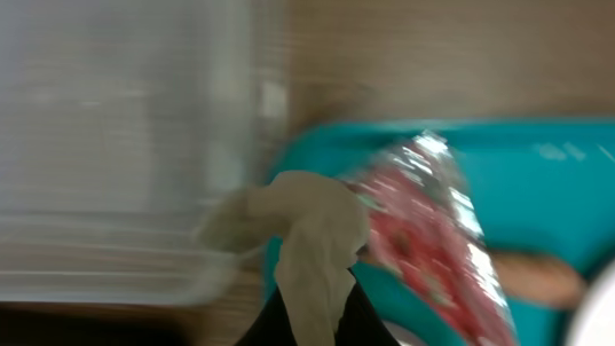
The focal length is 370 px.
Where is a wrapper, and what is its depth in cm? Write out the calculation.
Pixel: (425, 243)
Endpoints: (388, 267), (482, 234)
Span in pixels = √((482 − 388)² + (267 − 234)²) = 100 px
True span ≈ 5.4 cm
Distance from the camera = focal length × true span ÷ span in pixels = 370 × 5.4 ÷ 100 = 20.0 cm
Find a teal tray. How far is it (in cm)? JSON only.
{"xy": [577, 181], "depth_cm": 22.4}
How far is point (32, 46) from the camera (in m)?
0.251
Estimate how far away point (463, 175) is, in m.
0.229
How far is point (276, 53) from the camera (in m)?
0.238
